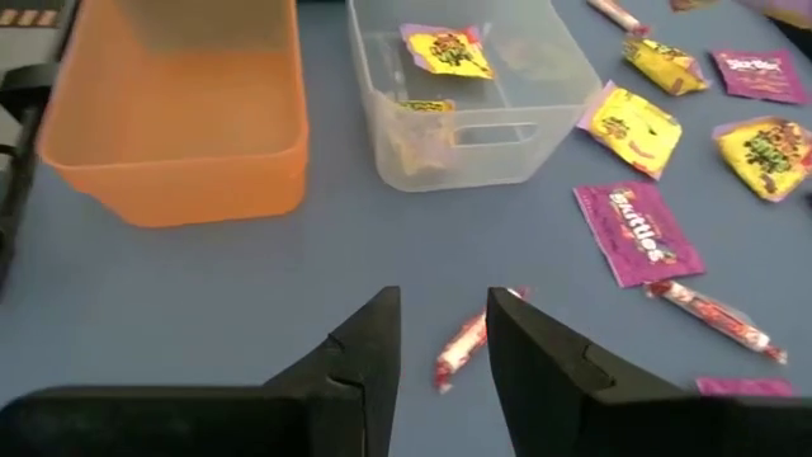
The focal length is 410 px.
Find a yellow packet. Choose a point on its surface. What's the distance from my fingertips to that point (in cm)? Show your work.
Where the fingertips would meet: pixel (448, 301), depth ≈ 10.9 cm
Yellow packet: pixel (669, 67), depth ≈ 37.3 cm
Forward = object depth − fingertip depth = 37.3 − 10.9 = 26.4 cm
Right of the fingertips ≈ 22.8 cm
Down from the fingertips ≈ -16.8 cm
Straight-line distance = √(forward² + right² + down²) = √(26.4² + 22.8² + (-16.8)²) = 38.7 cm
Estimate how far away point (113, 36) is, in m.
0.271
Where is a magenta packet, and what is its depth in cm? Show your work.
Pixel: (647, 248)
Opposite edges: (615, 183), (663, 279)
Apparent span = √((663 − 615)² + (279 − 183)²) = 107 px
Real span ≈ 8.0 cm
Depth = focal length × real span / apparent span = 410 × 8.0 / 107 = 30.7 cm
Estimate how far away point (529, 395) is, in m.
0.077
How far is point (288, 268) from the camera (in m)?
0.250
